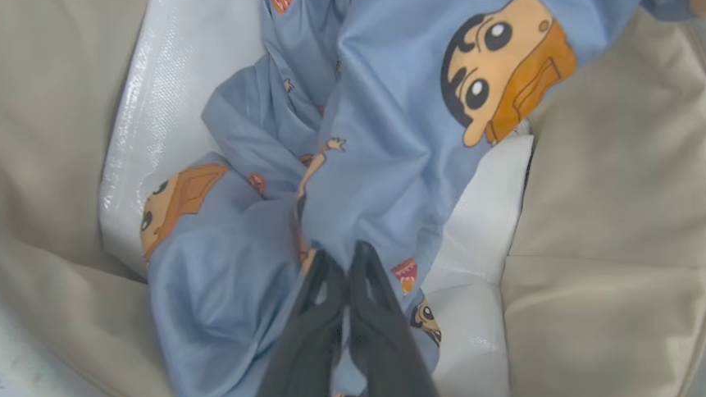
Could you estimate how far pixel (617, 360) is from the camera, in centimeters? The camera is 17.6 cm from pixel (617, 360).
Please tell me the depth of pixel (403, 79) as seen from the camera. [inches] Close to 5.1 in.
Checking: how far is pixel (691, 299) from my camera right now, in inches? Approximately 6.4 in.
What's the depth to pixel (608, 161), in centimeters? I'd estimate 20.6 cm.
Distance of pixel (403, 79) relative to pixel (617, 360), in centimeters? About 15.9 cm.
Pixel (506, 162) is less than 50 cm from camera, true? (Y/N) Y
